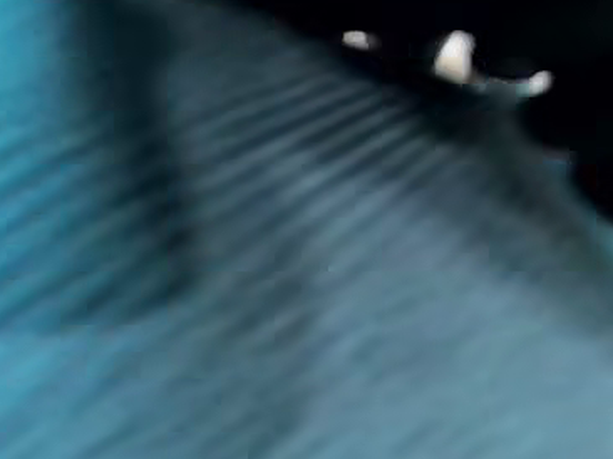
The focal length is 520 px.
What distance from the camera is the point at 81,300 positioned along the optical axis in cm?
11.1

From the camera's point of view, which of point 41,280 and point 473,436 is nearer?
point 473,436

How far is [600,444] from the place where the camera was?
0.091 metres

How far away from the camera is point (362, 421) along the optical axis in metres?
0.113

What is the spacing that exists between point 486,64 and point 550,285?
0.049m

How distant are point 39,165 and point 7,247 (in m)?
0.021

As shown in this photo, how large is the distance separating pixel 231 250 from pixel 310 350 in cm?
3.0

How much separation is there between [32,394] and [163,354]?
0.072 feet

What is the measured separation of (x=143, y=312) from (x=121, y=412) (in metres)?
0.021

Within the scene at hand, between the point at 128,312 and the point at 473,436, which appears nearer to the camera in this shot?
the point at 473,436

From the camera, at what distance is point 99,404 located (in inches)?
3.96

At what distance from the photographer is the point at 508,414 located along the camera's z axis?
88 millimetres

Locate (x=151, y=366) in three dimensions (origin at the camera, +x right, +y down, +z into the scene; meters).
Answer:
(-0.030, 0.027, 0.107)

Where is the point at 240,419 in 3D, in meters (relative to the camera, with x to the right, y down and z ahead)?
(-0.013, 0.038, 0.106)

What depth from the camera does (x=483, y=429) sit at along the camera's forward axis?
0.085 m

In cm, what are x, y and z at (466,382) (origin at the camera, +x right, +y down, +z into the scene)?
(2.8, 2.7, 8.9)

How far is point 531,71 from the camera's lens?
0.258ft

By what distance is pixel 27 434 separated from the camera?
93mm

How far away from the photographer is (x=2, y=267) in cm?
11.0
